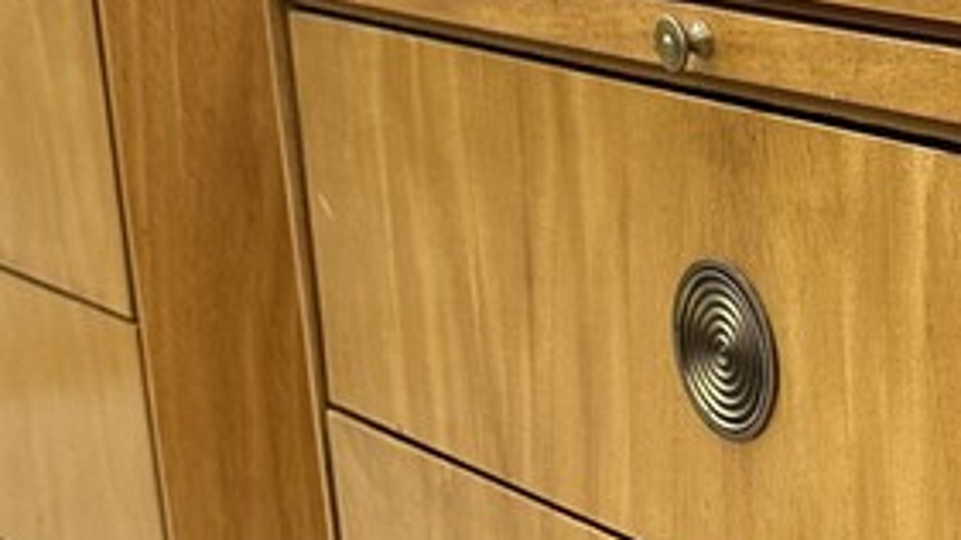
range to the round brass hardware at (723,350) (metres): 1.25
the round brass hardware at (723,350) len (metres): 0.06
